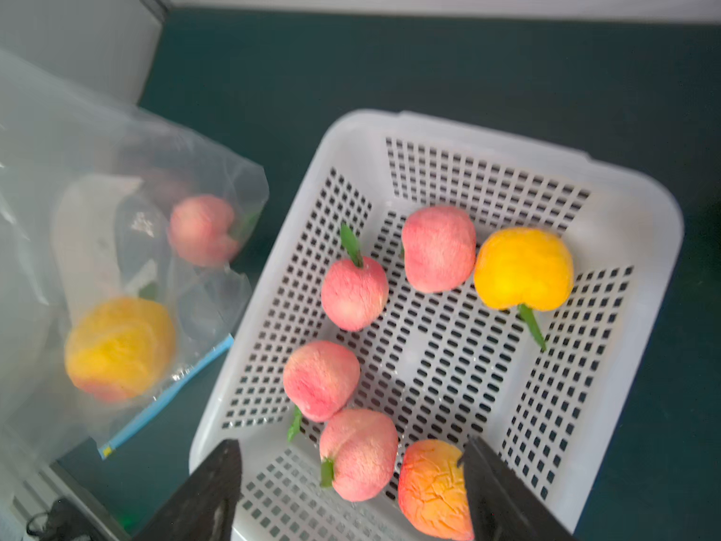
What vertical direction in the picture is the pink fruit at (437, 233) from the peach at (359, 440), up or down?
up
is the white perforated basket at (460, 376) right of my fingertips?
yes
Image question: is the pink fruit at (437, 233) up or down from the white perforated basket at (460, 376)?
up
